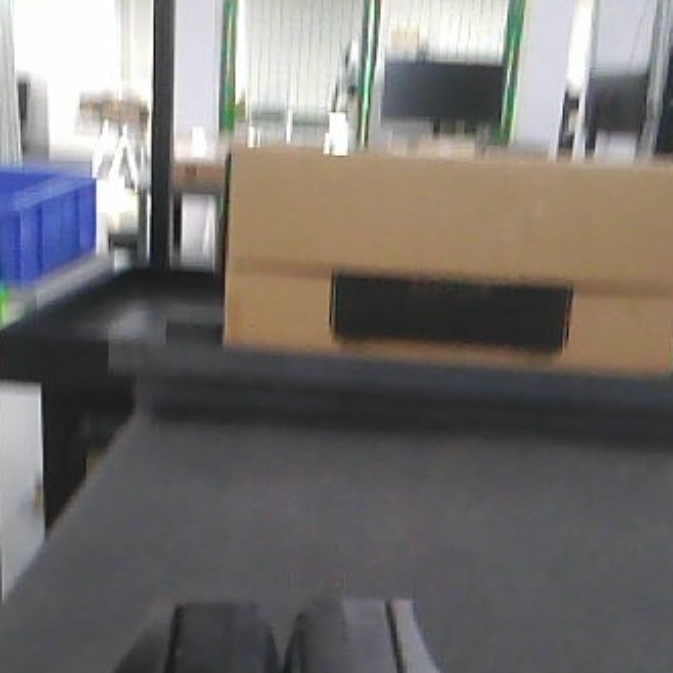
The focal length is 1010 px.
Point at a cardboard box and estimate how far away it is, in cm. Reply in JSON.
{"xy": [371, 252], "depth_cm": 103.6}
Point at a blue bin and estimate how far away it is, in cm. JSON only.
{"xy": [21, 219], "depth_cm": 167.7}
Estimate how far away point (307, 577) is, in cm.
74.2
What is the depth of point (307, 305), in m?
1.055
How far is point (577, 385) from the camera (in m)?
1.020
